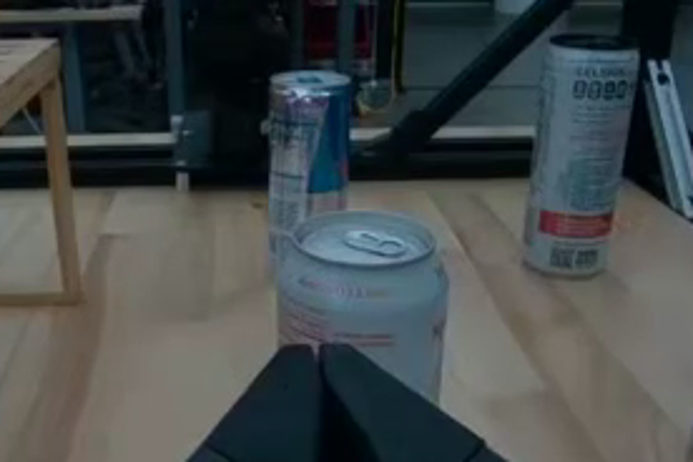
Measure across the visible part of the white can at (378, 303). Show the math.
True span ~ 6.0 cm
Endpoints: (280, 293), (444, 310)
Span in pixels = sqrt((444 - 280)**2 + (310 - 293)**2) = 165 px
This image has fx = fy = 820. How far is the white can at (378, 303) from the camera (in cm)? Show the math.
Depth = focal length * true span / span in pixels = 820 * 6.0 / 165 = 29.8 cm
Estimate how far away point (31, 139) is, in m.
0.856
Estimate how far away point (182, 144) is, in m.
0.766
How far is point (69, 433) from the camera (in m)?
0.405
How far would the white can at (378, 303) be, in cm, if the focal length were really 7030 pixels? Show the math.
Depth = focal length * true span / span in pixels = 7030 * 6.0 / 165 = 255.6 cm
